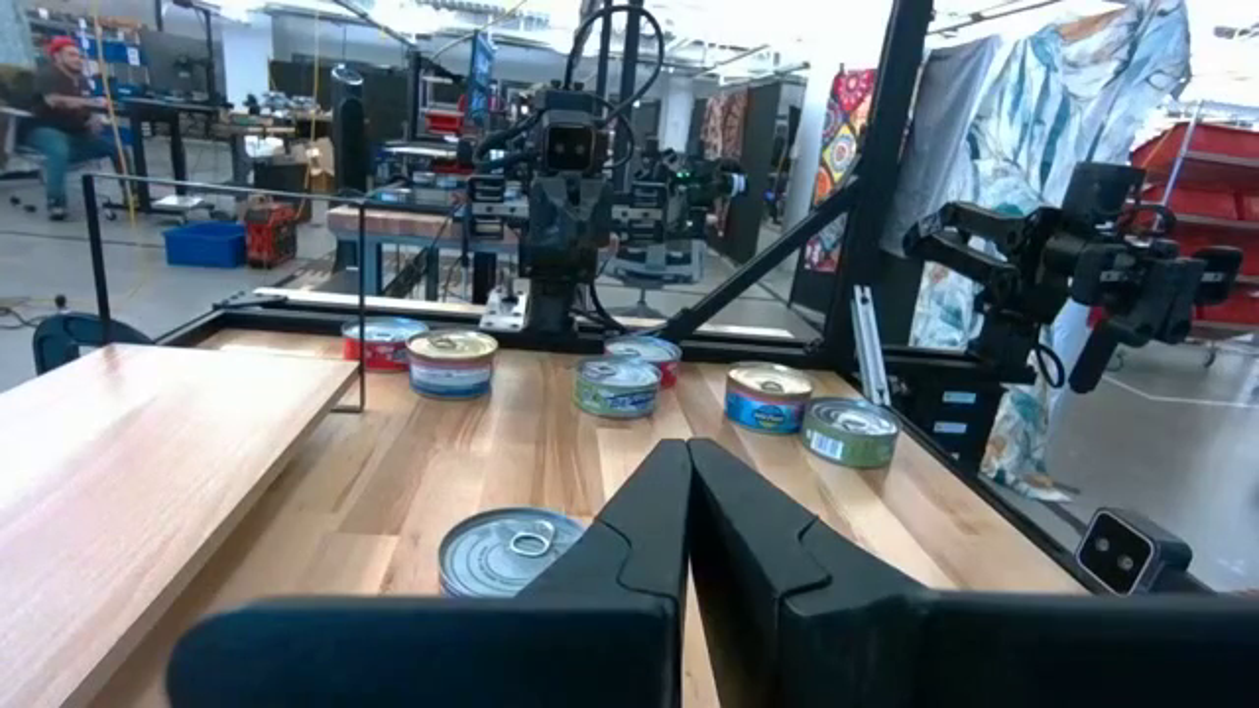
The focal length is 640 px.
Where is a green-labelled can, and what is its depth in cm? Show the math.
Location: (850, 425)
Edge pixels: (803, 428), (895, 437)
Size in the image = sqrt((895 - 803)^2 + (437 - 428)^2) = 92 px
Physical size ≈ 7.8 cm
Distance from the camera = focal length * physical size / size in the image = 640 * 7.8 / 92 = 54.3 cm
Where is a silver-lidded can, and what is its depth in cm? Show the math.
Location: (618, 380)
Edge pixels: (575, 387), (659, 387)
Size in the image = 659 - 575 = 84 px
Physical size ≈ 8.0 cm
Distance from the camera = focal length * physical size / size in the image = 640 * 8.0 / 84 = 61.0 cm
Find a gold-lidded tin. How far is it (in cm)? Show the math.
Location: (768, 386)
Edge pixels: (726, 387), (802, 406)
Size in the image = sqrt((802 - 726)^2 + (406 - 387)^2) = 78 px
Physical size ≈ 7.4 cm
Distance from the camera = focal length * physical size / size in the image = 640 * 7.4 / 78 = 60.7 cm
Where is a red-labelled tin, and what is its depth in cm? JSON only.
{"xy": [654, 351], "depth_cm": 70.3}
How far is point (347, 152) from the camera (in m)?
2.78
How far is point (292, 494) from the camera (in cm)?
42.2
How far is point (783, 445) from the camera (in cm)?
58.1
